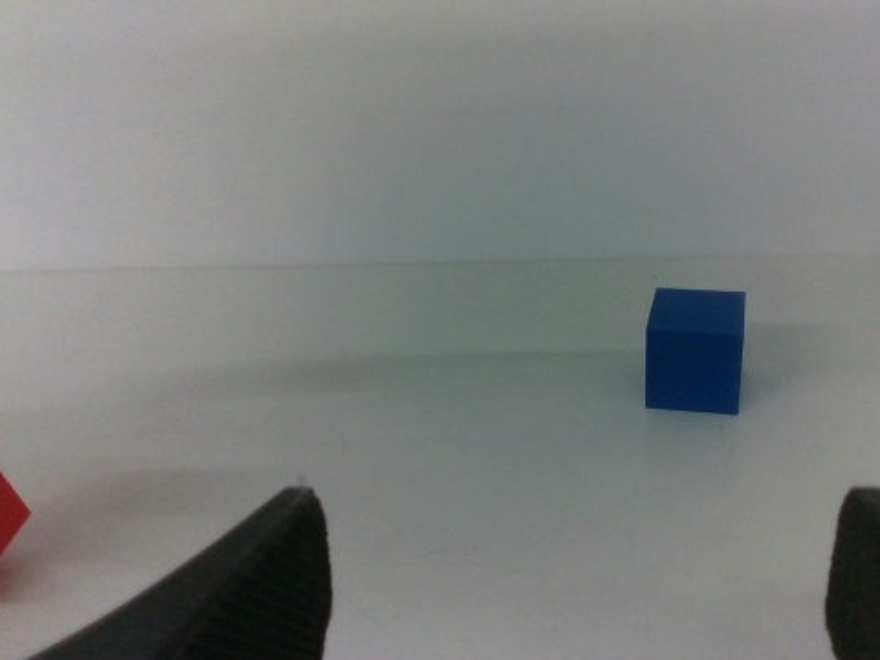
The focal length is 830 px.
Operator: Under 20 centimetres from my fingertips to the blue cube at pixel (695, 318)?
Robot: no
